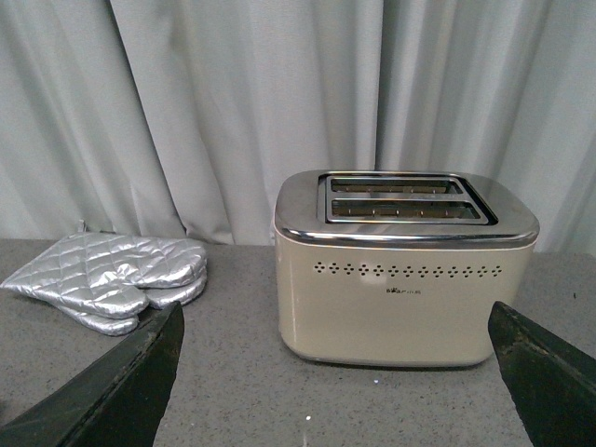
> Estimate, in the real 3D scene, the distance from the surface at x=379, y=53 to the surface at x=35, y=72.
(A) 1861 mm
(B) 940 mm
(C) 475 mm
C
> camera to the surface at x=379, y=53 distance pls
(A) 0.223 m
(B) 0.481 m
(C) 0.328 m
B
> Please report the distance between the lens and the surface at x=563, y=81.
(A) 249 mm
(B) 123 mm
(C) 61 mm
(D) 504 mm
D
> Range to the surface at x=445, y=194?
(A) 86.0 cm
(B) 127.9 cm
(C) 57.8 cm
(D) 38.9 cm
D
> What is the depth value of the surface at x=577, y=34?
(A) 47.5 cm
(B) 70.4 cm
A
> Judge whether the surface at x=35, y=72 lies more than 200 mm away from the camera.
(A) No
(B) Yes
B
